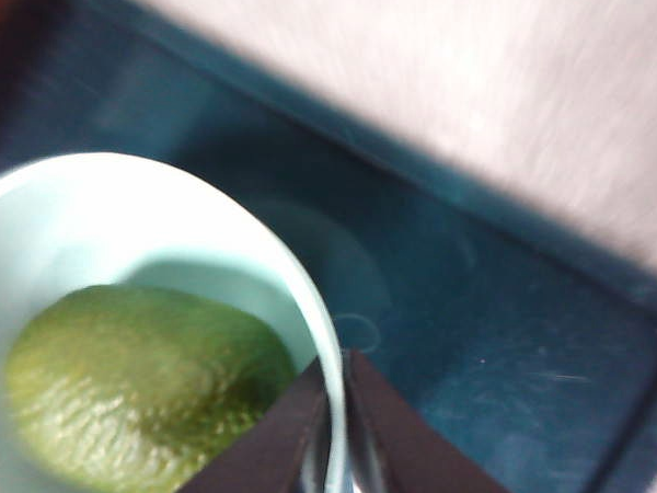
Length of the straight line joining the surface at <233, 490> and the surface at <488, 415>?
Looks like 0.108 metres.
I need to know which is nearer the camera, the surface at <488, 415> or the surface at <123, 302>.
That would be the surface at <123, 302>.
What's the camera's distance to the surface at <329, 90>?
Roughly 0.165 metres from the viewpoint.
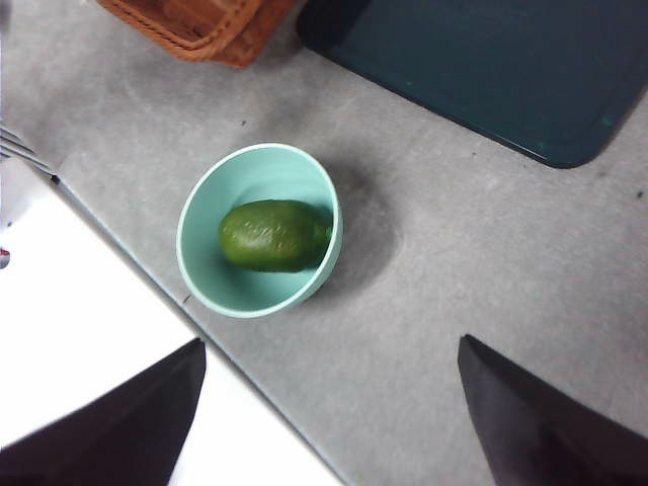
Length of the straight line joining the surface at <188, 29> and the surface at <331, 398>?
Looks like 0.362 metres.
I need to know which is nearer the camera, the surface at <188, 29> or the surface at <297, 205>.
That would be the surface at <297, 205>.
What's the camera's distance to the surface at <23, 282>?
Roughly 0.440 metres from the viewpoint.
